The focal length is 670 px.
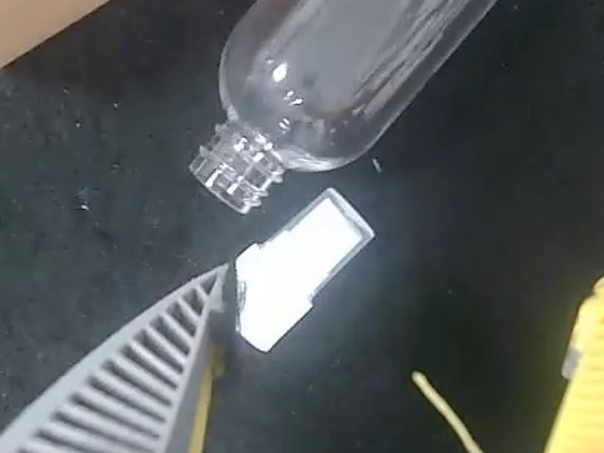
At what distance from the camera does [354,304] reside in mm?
186

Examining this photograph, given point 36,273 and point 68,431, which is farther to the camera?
point 36,273

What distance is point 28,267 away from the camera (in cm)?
18.7

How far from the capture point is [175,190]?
0.184 m

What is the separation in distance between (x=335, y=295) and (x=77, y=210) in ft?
0.243

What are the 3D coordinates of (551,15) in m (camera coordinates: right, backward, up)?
(0.067, -0.178, 0.057)

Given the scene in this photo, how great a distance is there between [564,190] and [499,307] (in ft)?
0.120

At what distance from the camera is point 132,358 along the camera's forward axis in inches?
4.09

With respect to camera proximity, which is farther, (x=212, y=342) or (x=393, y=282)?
(x=393, y=282)

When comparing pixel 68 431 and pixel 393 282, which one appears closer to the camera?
pixel 68 431

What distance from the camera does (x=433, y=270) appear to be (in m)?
0.185

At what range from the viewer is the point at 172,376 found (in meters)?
0.102

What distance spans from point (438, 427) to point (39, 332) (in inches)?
4.46

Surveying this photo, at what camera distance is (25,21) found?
15.0 centimetres

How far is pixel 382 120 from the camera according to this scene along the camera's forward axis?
16.6 cm

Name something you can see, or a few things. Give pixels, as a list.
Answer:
- glossy clear plastic bottle [406, 6]

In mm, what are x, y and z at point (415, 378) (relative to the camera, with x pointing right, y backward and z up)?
(31, -188, -42)

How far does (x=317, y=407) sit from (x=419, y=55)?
9.9cm
